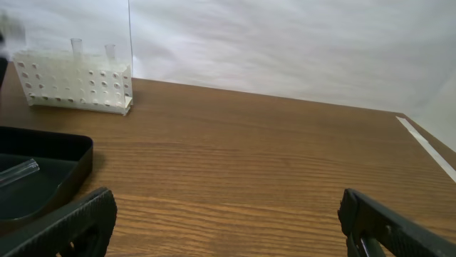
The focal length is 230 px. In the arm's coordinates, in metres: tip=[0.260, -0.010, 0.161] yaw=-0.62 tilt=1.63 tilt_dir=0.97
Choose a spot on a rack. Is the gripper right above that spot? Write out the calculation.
Rack: at (75, 81)
Spot straight below the gripper: below the image
Offset right in the image ≈ -0.283 m
Offset up in the image ≈ 0.308 m
Image right, in the arm's axes = (cos(yaw), sin(yaw)) = (cos(-0.62), sin(-0.62)) = (0.814, -0.581)
Image up, in the arm's axes = (-sin(yaw), cos(yaw)) = (0.581, 0.814)
Move = offset right × image right + offset up × image up = -0.283 × (0.814, -0.581) + 0.308 × (0.581, 0.814) = (-0.051, 0.415) m
Target = tip + move = (0.260, -0.010) + (-0.051, 0.415) = (0.209, 0.405) m
Length of the move = √((-0.051)² + 0.415²) = 0.418 m
Lined up (within 0.02 m)? 0.418 ≥ 0.02, so no
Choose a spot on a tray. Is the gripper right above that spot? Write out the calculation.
Tray: at (68, 151)
Spot straight below the gripper: below the image
Offset right in the image ≈ -0.215 m
Offset up in the image ≈ 0.172 m
Image right, in the arm's axes = (cos(yaw), sin(yaw)) = (cos(-0.62), sin(-0.62)) = (0.814, -0.581)
Image up, in the arm's axes = (-sin(yaw), cos(yaw)) = (0.581, 0.814)
Move = offset right × image right + offset up × image up = -0.215 × (0.814, -0.581) + 0.172 × (0.581, 0.814) = (-0.075, 0.265) m
Target = tip + move = (0.260, -0.010) + (-0.075, 0.265) = (0.185, 0.255) m
Length of the move = √((-0.075)² + 0.265²) = 0.275 m
Lined up (within 0.02 m)? 0.275 ≥ 0.02, so no
